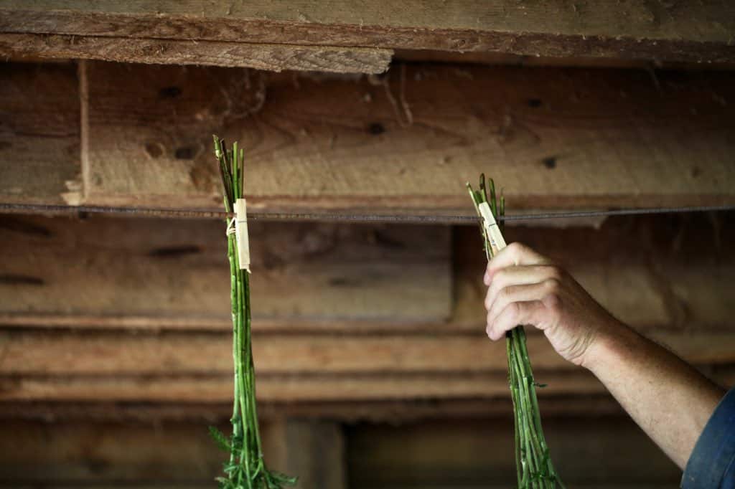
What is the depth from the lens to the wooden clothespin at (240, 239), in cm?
184.2
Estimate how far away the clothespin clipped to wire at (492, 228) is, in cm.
191.8
